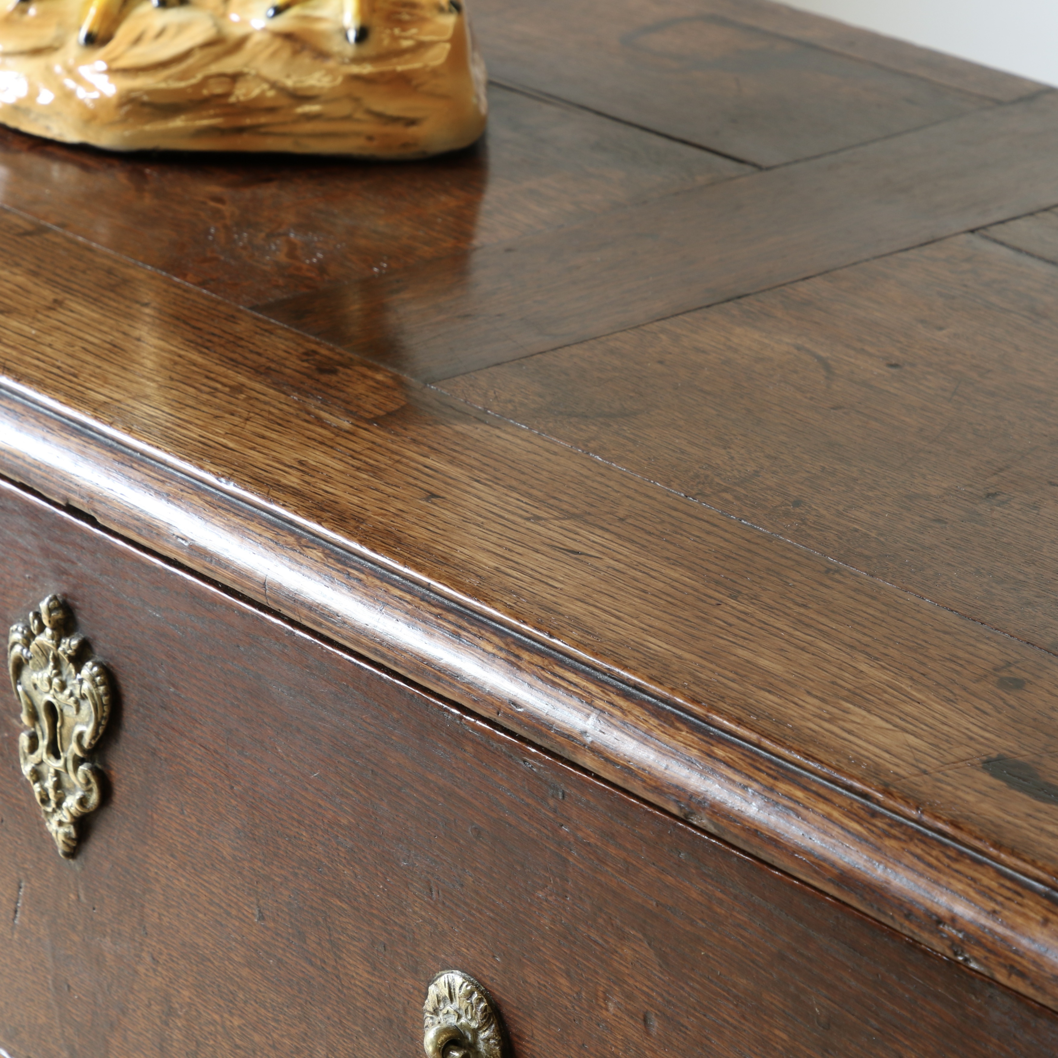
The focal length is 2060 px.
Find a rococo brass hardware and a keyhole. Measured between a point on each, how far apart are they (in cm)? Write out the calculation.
Rococo brass hardware: at (58, 715), depth ≈ 60.5 cm
Keyhole: at (51, 731), depth ≈ 60.7 cm
Gap across the image ≈ 0.6 cm
Depth gap = 60.7 - 60.5 = 0.2 cm
Total distance = √(gap across the image² + depth gap²) = √(0.6² + 0.2²) = 0.6 cm
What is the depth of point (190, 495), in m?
0.54
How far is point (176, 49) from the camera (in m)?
0.73
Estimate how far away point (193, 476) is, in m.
0.54
